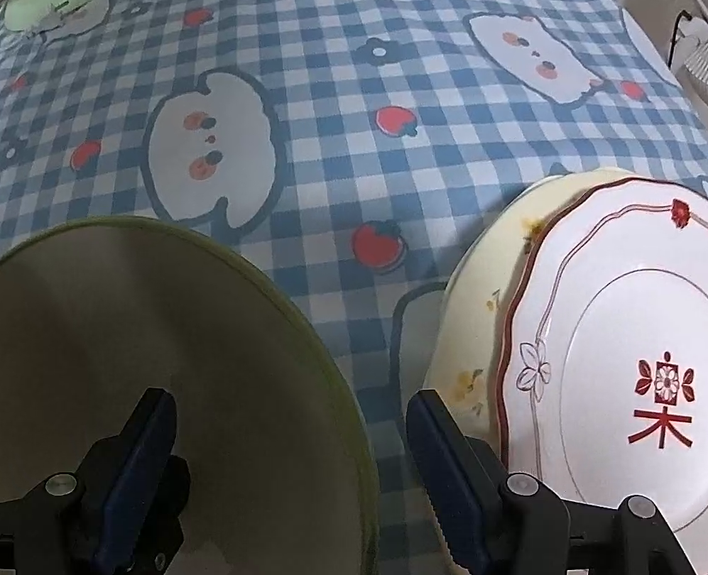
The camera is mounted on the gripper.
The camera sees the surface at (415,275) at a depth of 19.5 centimeters.
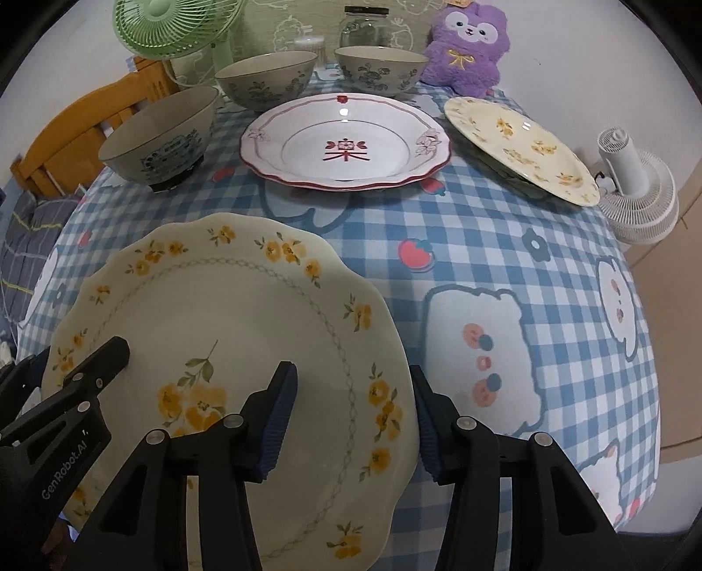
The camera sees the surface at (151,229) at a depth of 18.3 centimeters.
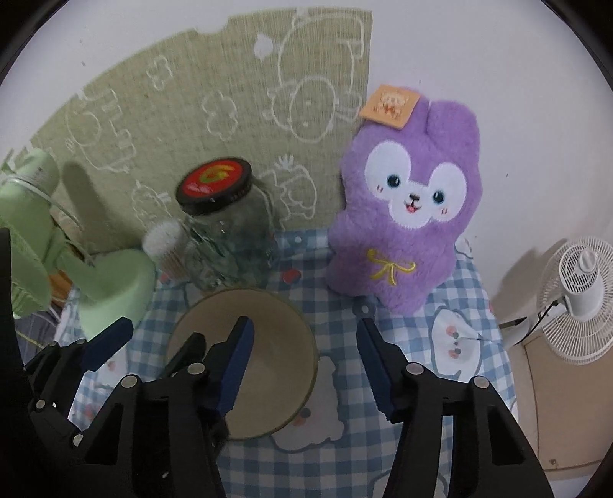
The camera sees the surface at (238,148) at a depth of 22.4 centimeters.
